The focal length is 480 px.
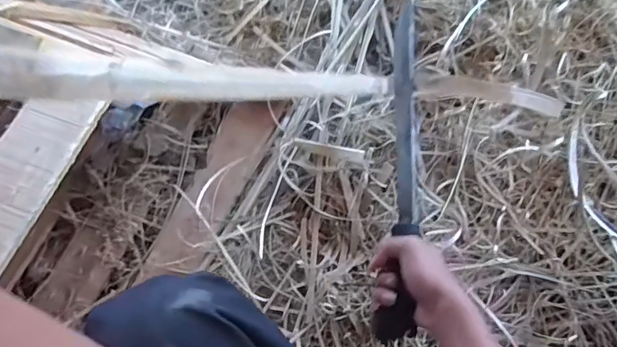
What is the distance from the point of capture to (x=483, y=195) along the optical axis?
656mm

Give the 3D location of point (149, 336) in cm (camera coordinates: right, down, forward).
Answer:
(-10.3, 11.0, 34.9)

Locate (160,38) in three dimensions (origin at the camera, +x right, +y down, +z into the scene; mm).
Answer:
(-229, -217, 853)

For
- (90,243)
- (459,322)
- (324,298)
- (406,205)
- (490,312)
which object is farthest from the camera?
(90,243)

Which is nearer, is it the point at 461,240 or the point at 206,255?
the point at 461,240

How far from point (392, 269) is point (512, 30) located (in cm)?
47.0

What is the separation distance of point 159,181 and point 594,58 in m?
0.689

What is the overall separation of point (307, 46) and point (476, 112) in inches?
13.36

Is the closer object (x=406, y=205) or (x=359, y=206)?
(x=406, y=205)

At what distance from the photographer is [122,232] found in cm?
76.7

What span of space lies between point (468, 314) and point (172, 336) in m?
0.237

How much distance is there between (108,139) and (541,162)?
2.177 feet

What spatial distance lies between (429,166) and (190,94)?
479 mm

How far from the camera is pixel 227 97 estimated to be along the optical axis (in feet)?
0.999

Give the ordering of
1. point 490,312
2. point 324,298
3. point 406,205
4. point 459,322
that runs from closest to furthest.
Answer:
1. point 459,322
2. point 406,205
3. point 490,312
4. point 324,298

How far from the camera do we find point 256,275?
0.745m

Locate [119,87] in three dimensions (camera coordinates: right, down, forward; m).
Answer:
(-0.084, -0.039, 0.246)

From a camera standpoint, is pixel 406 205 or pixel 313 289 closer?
pixel 406 205

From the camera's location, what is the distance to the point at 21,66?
0.686 ft

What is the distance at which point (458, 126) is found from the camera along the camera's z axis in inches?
28.76

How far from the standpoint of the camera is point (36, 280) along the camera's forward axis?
30.26 inches

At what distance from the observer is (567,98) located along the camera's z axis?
65.3cm

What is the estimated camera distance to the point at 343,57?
814 mm
